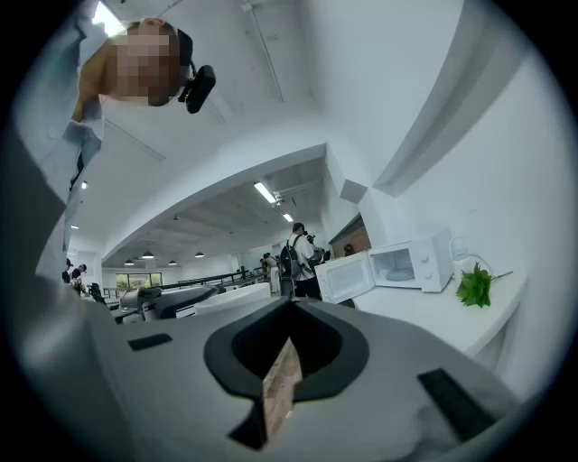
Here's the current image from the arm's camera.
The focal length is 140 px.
distant one of the spot at pixel 280,198, the spot at pixel 336,287: the spot at pixel 280,198
point-to-point distance the spot at pixel 179,271–the spot at pixel 336,287: 6.21 metres
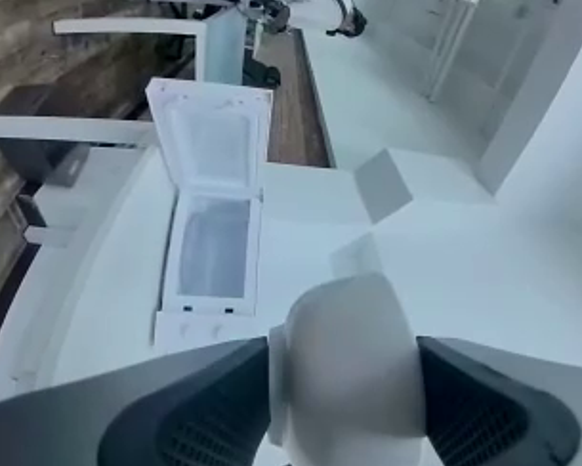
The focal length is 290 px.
distant one of the spot at pixel 256,58, the spot at pixel 262,117: the spot at pixel 256,58
point-to-point distance the spot at pixel 262,117–the spot at pixel 470,12: 2.85 metres
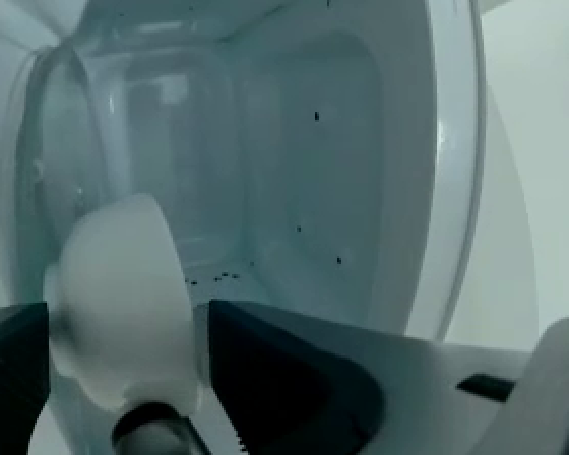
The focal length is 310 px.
distant one of the spot at pixel 171,191, the spot at pixel 354,301: the spot at pixel 171,191
point-to-point distance the spot at pixel 354,301–the spot at pixel 31,189: 0.20 metres
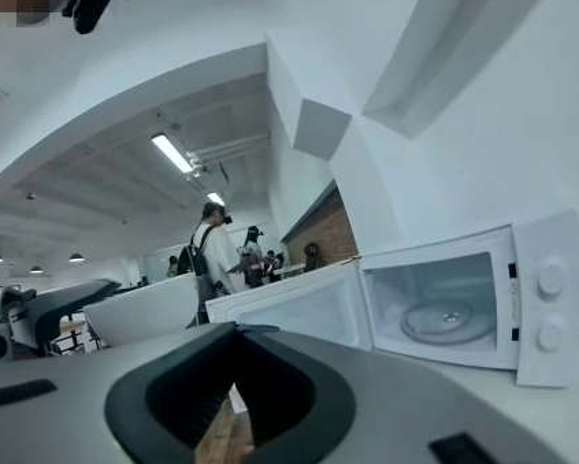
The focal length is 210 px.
distant one of the spot at pixel 325,164, the spot at pixel 344,99: the spot at pixel 325,164
point-to-point distance the spot at pixel 352,297–the spot at pixel 219,60: 1.20 metres
